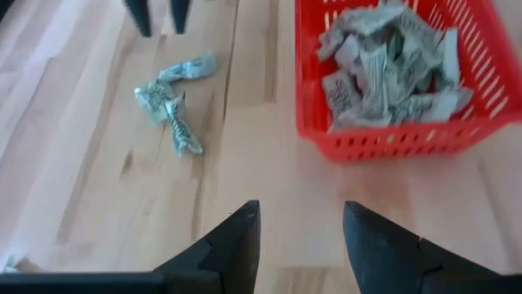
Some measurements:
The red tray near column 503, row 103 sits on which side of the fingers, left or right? right
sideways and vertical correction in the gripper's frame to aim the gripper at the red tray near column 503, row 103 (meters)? right: 0.109, up: 0.034
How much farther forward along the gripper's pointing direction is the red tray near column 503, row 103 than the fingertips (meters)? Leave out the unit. 0.056
